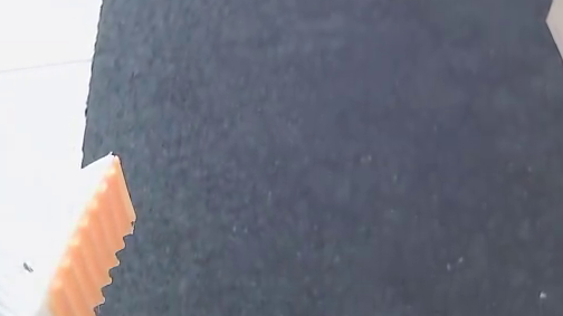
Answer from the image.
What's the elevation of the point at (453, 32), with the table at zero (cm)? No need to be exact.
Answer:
0cm
